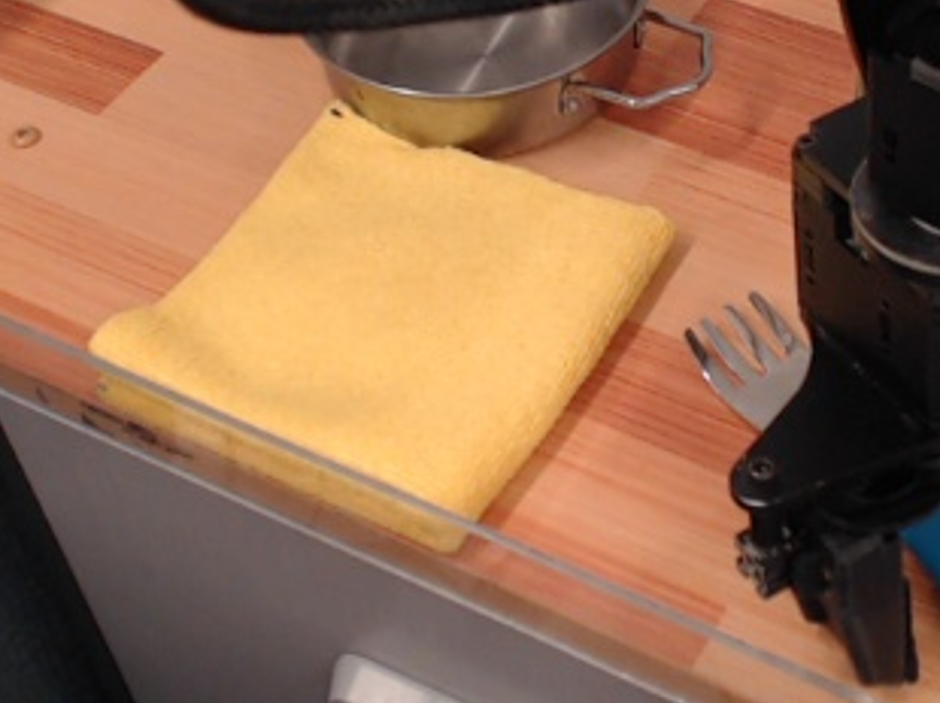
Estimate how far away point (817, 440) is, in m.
0.344
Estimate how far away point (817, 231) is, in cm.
35.1
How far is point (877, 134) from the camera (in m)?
0.316
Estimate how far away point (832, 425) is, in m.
0.346
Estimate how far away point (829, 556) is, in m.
0.346
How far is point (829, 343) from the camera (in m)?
0.363
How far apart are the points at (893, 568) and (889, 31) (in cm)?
10.8
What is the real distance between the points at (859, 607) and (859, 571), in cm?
1.1
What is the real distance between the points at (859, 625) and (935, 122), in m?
0.109
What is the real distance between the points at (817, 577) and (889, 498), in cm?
2.1
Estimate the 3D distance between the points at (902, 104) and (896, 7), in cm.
2.1
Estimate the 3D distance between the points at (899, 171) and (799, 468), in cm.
6.1
